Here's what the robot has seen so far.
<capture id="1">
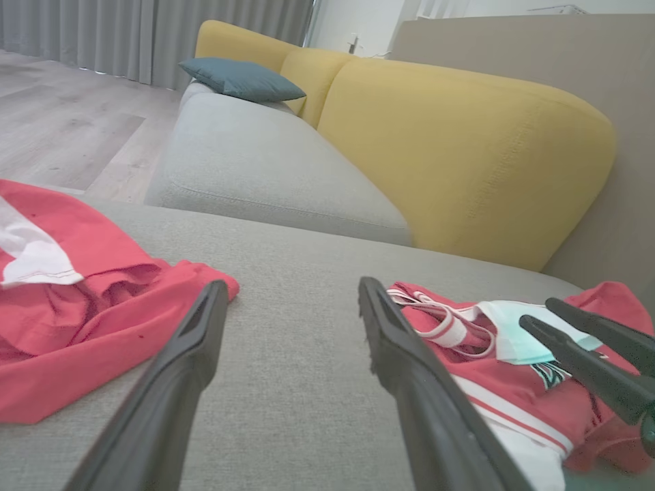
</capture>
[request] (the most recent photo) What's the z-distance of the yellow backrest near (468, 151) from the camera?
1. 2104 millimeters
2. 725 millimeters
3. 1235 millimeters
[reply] 2
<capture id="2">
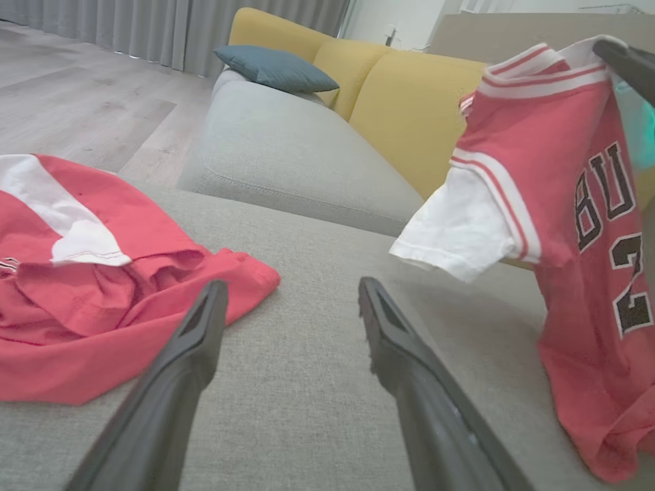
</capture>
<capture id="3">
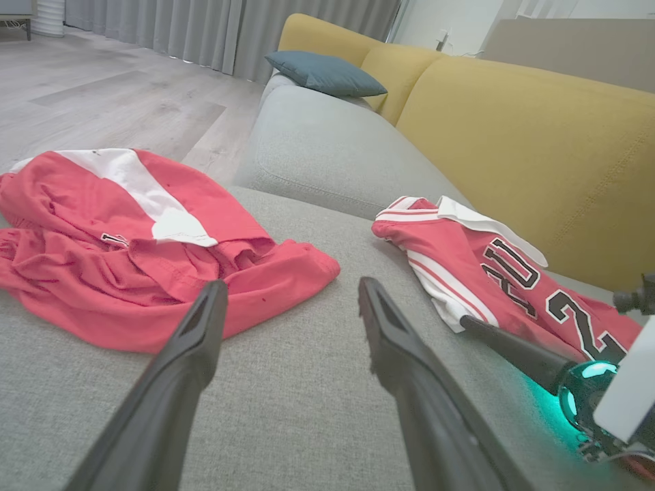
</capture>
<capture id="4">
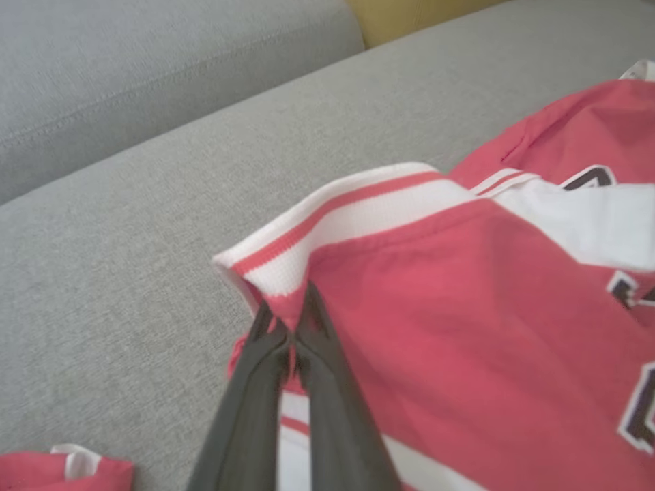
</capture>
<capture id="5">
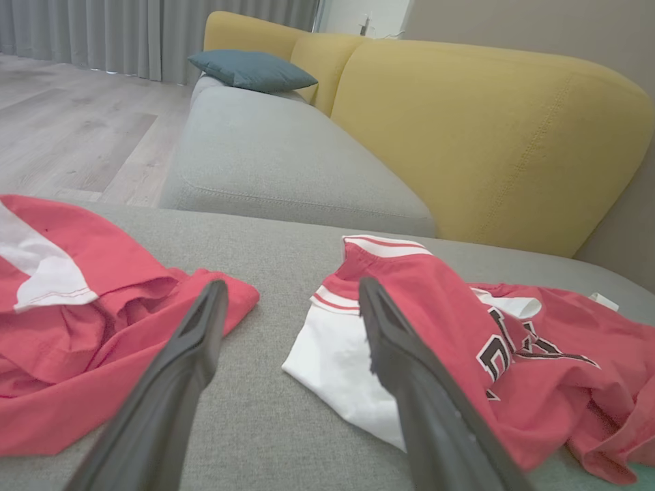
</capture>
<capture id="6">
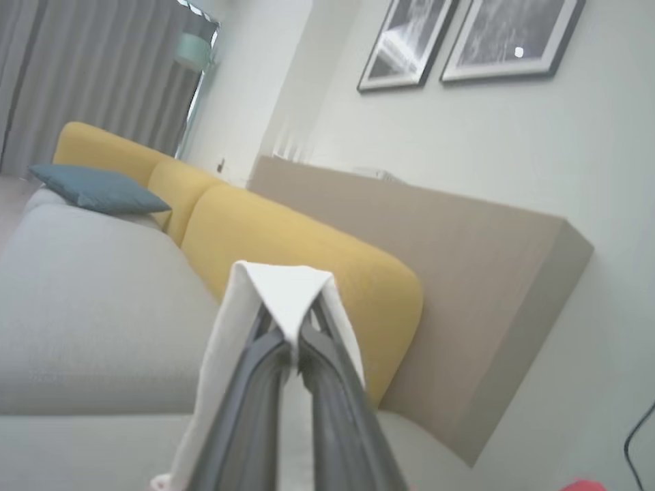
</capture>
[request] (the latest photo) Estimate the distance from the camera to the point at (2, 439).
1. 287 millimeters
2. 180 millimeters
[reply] 1
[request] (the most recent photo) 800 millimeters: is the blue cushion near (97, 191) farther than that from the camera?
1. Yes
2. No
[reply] 1
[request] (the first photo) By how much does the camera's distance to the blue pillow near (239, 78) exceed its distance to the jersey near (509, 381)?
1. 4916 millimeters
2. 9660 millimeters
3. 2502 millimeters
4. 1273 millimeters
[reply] 4
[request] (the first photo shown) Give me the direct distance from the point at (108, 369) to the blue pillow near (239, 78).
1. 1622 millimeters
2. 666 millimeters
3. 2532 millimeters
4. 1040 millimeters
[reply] 1
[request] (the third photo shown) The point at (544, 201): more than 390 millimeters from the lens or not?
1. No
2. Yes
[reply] 2
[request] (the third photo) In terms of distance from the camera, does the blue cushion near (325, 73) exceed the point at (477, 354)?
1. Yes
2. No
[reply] 1
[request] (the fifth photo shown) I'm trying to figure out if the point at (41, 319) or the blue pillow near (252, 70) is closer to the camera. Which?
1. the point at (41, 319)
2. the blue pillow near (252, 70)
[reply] 1
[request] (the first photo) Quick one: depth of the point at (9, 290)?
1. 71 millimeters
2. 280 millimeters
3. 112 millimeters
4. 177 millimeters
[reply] 4
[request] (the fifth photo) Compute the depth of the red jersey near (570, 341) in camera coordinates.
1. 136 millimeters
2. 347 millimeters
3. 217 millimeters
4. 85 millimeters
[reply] 2
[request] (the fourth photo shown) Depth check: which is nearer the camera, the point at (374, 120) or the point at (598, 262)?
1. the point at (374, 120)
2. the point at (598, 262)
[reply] 2
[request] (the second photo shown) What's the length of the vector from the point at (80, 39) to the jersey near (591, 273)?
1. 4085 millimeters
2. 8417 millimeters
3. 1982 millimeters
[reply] 1
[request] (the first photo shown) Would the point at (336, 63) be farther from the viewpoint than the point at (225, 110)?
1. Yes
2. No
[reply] 1
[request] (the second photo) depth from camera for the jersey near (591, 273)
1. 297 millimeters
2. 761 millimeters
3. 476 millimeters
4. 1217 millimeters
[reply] 1
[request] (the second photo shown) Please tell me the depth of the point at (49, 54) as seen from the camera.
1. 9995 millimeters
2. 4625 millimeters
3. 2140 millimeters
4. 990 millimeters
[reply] 3
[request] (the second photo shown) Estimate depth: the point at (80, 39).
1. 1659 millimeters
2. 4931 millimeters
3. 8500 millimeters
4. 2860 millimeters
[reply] 4
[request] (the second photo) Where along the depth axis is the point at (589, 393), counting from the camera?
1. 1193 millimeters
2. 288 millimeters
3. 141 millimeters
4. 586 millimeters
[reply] 2
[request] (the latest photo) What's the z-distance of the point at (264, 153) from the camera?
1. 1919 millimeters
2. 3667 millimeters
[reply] 1
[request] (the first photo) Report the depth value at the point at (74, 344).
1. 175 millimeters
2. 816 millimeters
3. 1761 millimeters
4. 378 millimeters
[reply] 1
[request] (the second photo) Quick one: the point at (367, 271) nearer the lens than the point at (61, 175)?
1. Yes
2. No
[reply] 2
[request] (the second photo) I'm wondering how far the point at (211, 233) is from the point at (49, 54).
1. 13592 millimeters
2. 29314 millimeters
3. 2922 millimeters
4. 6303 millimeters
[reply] 3
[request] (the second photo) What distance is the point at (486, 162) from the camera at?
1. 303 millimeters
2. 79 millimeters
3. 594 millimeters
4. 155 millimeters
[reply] 1
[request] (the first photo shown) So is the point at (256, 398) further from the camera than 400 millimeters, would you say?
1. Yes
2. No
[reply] 2
